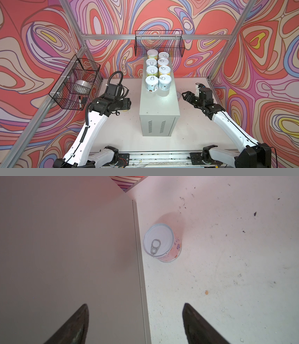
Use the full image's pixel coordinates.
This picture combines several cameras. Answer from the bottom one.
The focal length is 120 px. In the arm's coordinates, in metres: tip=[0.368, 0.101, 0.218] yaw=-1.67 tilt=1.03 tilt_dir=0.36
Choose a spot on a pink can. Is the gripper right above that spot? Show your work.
Pink can: at (161, 242)
Going straight down, the gripper lands at: (189, 301)
Error right in the picture ≈ -0.025 m
Error up in the picture ≈ 0.112 m
Picture right, in the arm's axes = (cos(yaw), sin(yaw)) = (cos(-1.67), sin(-1.67)) = (-0.099, -0.995)
Picture up, in the arm's axes = (-sin(yaw), cos(yaw)) = (0.995, -0.099)
Move = error right × picture right + error up × picture up = -0.025 × (-0.099, -0.995) + 0.112 × (0.995, -0.099) = (0.114, 0.014) m
Target = tip + move = (0.368, 0.101) + (0.114, 0.014) = (0.482, 0.115) m
Distance to move = √(0.114² + 0.014²) = 0.115 m
Lined up (within 0.02 m)? 0.115 ≥ 0.02, so no
